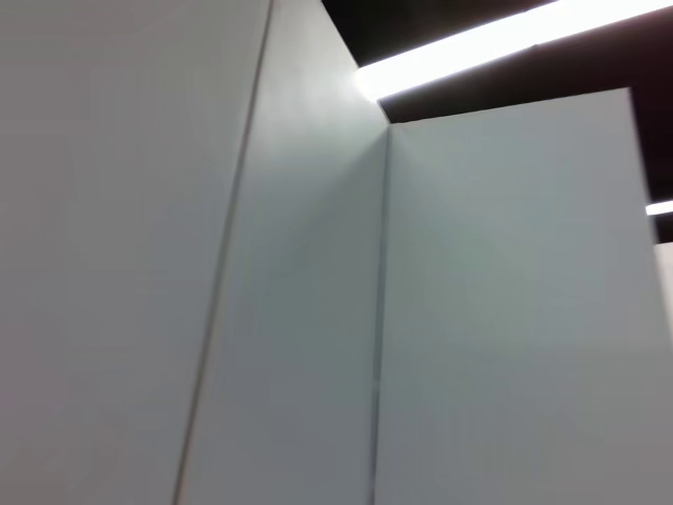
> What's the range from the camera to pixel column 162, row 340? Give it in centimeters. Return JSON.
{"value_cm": 54.9}
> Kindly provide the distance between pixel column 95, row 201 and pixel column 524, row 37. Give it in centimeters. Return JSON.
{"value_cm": 186.5}
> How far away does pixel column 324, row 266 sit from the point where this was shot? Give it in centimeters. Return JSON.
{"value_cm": 86.0}
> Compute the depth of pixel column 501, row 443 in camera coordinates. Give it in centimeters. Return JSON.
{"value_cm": 84.0}
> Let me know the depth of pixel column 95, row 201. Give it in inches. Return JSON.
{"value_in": 20.0}
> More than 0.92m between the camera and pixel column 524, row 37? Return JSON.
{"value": true}
